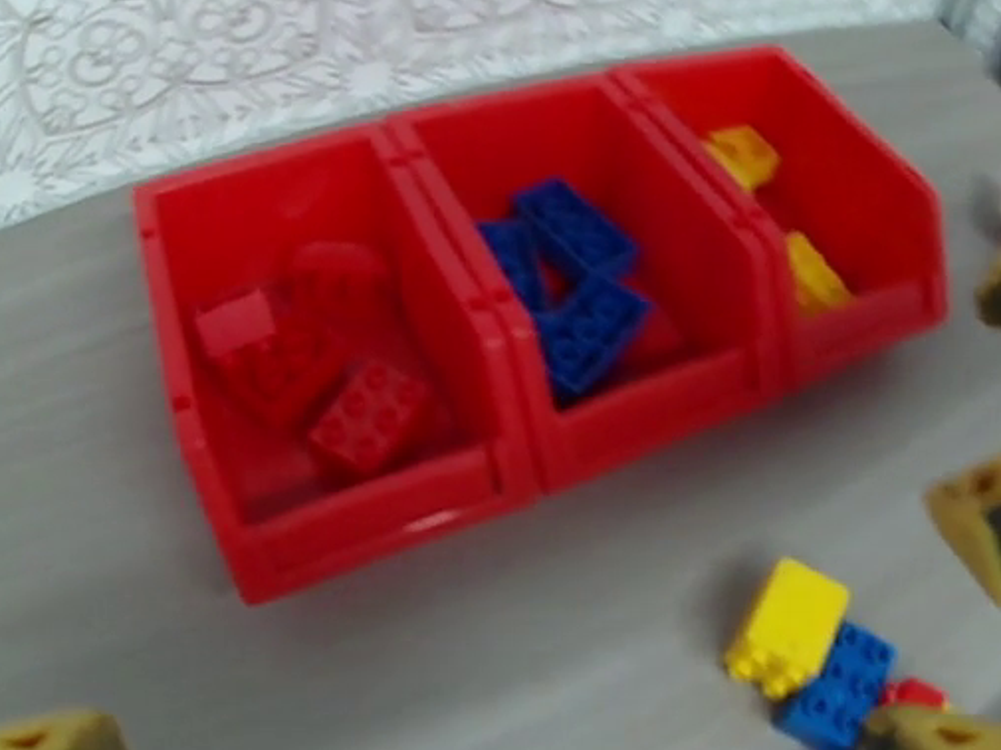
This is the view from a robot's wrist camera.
To get the yellow brick at column 778, row 649 sharp after focusing on the blue block at column 579, row 239, would the focus have to move farther out? Answer: no
Would cropping away the left half of the photo leave the blue brick at column 821, row 717 in it? Answer: yes
Splitting the picture with one vertical line so the blue brick at column 821, row 717 and the blue block at column 579, row 239 land on different sides, which side gets the blue brick at column 821, row 717: left or right? Answer: right
Sweeping the blue block at column 579, row 239 away from the red studded plastic brick at column 365, row 431 means moving it which way in the image, left or right? Answer: right
